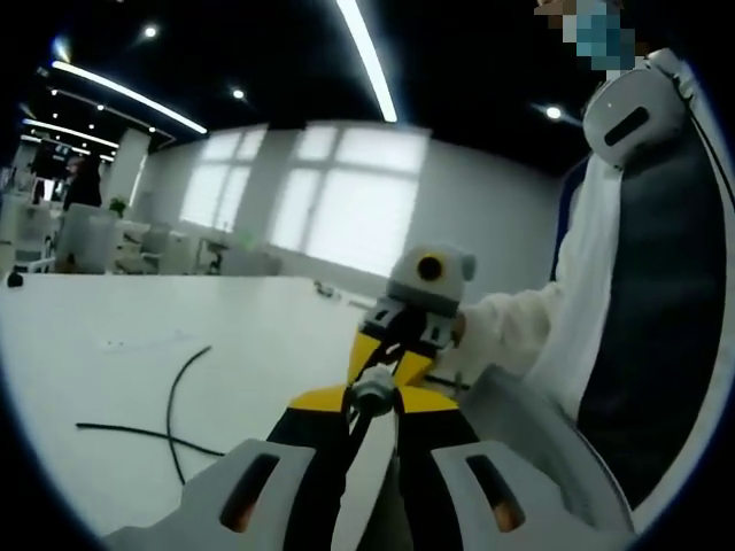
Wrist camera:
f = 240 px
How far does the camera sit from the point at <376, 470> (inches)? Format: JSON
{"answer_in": 11.9}

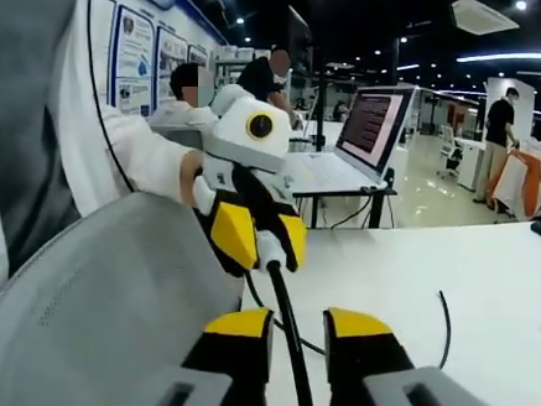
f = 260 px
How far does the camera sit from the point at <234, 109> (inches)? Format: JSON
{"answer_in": 8.9}

